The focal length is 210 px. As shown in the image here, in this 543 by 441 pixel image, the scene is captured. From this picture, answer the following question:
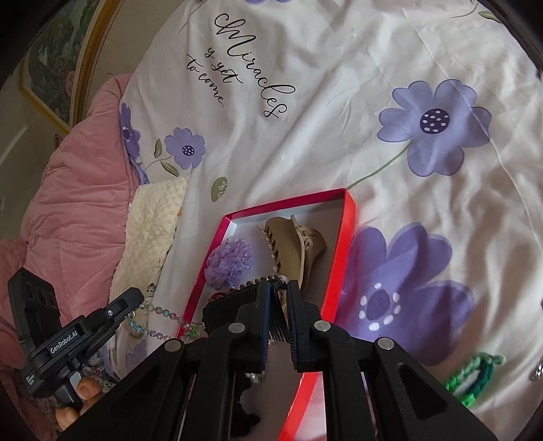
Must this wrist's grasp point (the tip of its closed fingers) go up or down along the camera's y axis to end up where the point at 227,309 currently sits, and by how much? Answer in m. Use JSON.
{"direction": "down", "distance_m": 0.026}

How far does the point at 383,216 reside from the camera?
0.188 metres

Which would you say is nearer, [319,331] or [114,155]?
[319,331]

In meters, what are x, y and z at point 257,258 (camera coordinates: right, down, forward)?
(-0.023, 0.033, 0.266)

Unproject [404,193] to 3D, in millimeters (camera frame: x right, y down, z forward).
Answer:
(134, -41, 187)

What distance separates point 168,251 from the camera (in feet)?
1.562

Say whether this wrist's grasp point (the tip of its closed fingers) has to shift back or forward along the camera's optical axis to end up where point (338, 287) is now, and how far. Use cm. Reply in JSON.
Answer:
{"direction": "forward", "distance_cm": 3.9}

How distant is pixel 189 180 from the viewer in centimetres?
52.2

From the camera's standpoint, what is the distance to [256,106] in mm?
349

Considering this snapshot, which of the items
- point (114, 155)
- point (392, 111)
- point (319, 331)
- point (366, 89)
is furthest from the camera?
point (114, 155)

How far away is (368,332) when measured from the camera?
14.1cm

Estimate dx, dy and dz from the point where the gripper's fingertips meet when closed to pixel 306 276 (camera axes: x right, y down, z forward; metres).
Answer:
(0.026, 0.003, 0.054)

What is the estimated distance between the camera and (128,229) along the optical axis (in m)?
0.559

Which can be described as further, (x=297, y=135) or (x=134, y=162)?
(x=134, y=162)

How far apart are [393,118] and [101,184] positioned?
2.515 feet

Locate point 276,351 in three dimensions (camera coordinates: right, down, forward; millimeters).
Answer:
(0, 114, 177)

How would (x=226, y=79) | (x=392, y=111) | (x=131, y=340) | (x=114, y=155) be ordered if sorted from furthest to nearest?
(x=114, y=155), (x=131, y=340), (x=226, y=79), (x=392, y=111)

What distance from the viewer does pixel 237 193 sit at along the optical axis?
361 millimetres

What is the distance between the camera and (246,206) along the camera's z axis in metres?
0.329

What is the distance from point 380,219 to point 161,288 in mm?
449

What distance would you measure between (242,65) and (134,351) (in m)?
0.656

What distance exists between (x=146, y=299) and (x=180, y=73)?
1.682 ft

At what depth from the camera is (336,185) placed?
23.5cm

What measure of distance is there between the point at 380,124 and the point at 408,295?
209mm

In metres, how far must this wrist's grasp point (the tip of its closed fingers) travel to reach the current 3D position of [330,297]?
0.051

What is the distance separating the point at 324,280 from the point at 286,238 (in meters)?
0.056

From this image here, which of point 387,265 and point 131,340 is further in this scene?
point 131,340
